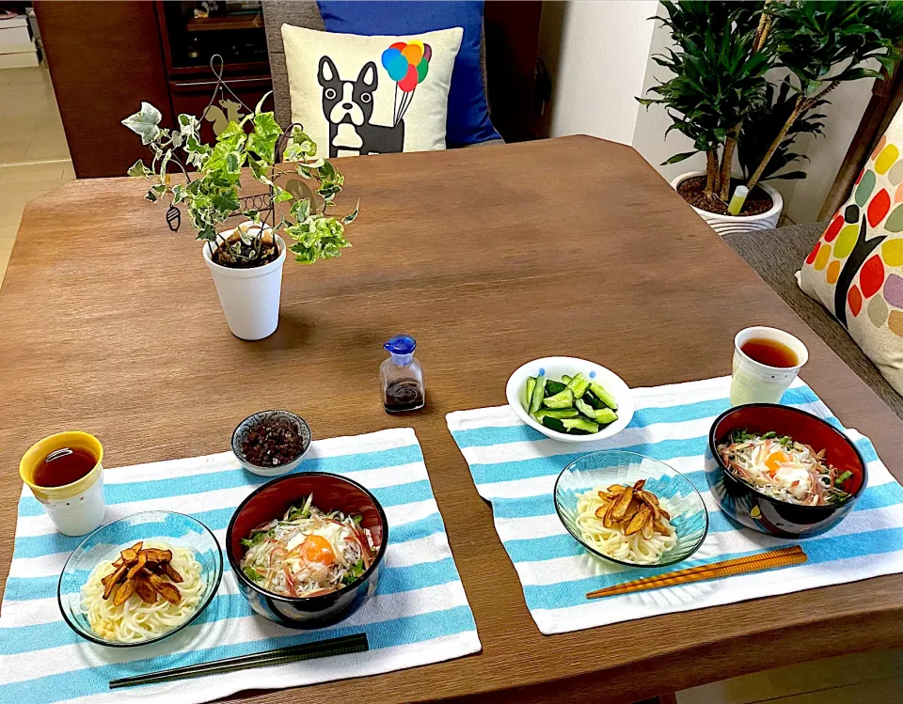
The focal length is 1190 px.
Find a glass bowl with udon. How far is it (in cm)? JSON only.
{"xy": [140, 579], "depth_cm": 109.7}
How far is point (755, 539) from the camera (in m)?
1.197
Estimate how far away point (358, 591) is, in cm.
108.3
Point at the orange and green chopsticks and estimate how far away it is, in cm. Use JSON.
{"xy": [710, 571], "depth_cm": 116.1}
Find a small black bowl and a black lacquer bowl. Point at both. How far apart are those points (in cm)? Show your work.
Small black bowl: pixel (771, 507), depth ~ 116.3 cm
Black lacquer bowl: pixel (325, 502), depth ~ 117.8 cm
Offset in the image plane ~ 43.7 cm
Depth offset = 117.8 - 116.3 = 1.5 cm
Distance = sqrt(offset in the image plane**2 + depth offset**2) = sqrt(43.7**2 + 1.5**2) = 43.7 cm
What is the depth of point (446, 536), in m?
1.188
